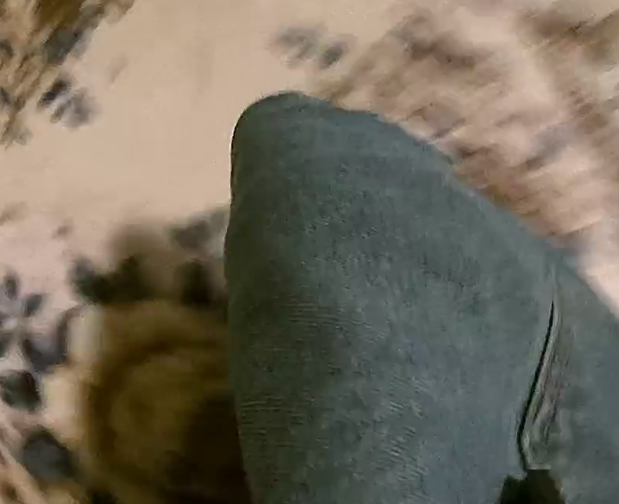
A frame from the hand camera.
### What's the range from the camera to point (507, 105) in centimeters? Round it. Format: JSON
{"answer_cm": 58}

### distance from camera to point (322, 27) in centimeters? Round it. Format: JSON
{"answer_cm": 47}

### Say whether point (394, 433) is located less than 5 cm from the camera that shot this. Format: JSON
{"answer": false}

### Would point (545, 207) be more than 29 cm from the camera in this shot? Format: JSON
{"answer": true}

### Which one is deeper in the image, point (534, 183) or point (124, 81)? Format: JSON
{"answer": "point (534, 183)"}

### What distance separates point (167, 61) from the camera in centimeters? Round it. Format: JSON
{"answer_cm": 34}

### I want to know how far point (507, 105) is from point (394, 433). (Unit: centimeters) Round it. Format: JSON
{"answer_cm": 59}

